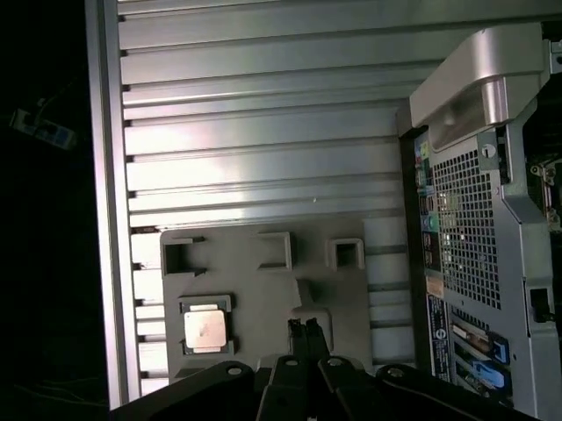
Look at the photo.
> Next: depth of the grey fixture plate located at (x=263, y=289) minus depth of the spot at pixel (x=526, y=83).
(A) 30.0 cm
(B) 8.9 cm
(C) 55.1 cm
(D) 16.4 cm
(D) 16.4 cm
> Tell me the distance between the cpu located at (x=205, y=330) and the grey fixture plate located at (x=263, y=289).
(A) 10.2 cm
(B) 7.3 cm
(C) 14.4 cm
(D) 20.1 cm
(B) 7.3 cm
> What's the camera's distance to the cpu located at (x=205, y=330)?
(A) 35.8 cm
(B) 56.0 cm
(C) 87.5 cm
(A) 35.8 cm
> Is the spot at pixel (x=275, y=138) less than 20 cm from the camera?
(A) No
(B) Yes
(A) No
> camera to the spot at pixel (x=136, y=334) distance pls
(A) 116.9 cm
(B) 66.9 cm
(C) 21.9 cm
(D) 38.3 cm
(D) 38.3 cm
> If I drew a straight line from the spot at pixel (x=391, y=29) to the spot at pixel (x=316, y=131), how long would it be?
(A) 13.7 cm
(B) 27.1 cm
(A) 13.7 cm
